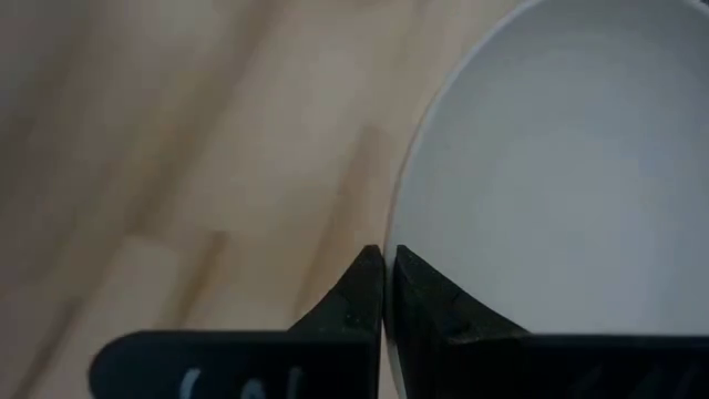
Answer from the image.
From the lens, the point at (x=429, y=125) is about 5.0 inches away.
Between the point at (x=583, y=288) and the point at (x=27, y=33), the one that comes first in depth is the point at (x=583, y=288).
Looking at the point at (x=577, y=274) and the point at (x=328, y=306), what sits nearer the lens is the point at (x=328, y=306).
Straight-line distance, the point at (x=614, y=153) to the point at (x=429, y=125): 3.4 inches.
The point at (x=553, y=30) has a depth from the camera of 5.3 inches.
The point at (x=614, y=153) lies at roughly 5.9 inches from the camera.
